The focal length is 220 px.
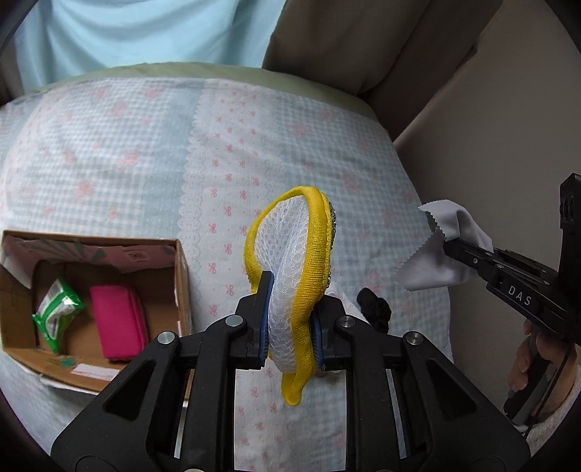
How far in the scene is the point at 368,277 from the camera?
1.233 feet

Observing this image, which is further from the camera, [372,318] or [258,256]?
[372,318]

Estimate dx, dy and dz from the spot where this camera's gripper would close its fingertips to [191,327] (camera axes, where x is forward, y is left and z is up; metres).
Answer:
(0.099, 0.120, -0.092)

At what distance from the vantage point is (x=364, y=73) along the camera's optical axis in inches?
22.30

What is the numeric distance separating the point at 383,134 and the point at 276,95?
325mm

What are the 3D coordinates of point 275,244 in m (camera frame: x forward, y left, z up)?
(0.112, 0.007, -0.011)

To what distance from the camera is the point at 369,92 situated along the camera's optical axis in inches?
25.98

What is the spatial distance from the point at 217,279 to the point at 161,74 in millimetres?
536

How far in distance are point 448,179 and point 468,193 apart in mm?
90

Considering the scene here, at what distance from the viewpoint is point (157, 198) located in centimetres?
31.4

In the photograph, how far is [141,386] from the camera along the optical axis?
0.045 m

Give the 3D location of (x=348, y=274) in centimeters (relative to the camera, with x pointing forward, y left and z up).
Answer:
(36.6, -9.9, -8.9)

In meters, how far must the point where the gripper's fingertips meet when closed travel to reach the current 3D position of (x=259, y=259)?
0.025

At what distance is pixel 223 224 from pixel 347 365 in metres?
0.302

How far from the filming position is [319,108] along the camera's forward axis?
20.74 inches

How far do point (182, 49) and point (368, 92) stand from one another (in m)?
0.720

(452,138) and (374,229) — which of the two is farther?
(452,138)

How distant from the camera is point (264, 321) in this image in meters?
0.080

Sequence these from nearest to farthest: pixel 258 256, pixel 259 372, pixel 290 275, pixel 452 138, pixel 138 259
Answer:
1. pixel 290 275
2. pixel 258 256
3. pixel 138 259
4. pixel 259 372
5. pixel 452 138

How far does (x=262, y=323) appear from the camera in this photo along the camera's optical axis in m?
0.079

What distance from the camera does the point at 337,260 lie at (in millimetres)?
370

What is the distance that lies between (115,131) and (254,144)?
303mm

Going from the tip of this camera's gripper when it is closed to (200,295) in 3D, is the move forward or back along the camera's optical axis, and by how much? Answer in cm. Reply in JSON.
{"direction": "forward", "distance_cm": 15.4}

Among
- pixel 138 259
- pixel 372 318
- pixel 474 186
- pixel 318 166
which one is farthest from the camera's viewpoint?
pixel 474 186

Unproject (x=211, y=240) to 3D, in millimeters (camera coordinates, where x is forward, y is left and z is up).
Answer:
(321, 118, -28)

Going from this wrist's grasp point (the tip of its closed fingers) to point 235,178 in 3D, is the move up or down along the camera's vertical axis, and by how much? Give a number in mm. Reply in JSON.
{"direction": "up", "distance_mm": 109}

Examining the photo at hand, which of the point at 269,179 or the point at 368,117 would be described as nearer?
the point at 269,179
